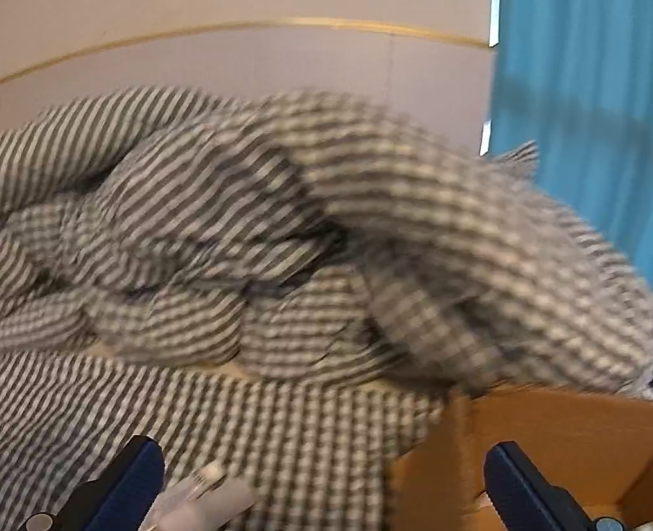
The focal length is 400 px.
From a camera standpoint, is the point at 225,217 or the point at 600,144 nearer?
the point at 225,217

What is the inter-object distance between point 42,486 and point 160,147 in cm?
40.5

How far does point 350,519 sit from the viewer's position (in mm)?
312

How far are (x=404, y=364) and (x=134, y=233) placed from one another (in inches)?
14.68

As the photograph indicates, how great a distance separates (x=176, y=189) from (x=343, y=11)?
0.997m

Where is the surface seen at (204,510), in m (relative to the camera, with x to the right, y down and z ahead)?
(-0.110, 0.211, 0.290)

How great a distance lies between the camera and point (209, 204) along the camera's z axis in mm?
435

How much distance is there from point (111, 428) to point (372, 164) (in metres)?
0.414

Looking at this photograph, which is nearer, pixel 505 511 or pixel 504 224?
pixel 505 511

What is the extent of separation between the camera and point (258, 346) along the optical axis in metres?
0.496

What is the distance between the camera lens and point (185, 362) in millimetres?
496

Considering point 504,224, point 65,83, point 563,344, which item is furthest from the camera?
point 65,83

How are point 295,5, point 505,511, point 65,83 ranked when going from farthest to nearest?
point 65,83 → point 295,5 → point 505,511

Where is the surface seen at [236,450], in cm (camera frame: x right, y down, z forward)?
(-9.9, 19.9, 39.2)

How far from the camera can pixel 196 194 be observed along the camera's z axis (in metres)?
0.430

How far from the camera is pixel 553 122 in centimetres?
120.7

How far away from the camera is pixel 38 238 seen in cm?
49.8

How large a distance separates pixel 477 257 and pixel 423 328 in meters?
0.100

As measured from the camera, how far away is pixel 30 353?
488 mm

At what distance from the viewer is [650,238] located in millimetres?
1363

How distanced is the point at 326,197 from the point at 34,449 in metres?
0.453

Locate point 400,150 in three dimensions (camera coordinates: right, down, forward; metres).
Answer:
(0.063, -0.101, 0.332)

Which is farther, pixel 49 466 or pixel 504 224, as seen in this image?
pixel 49 466
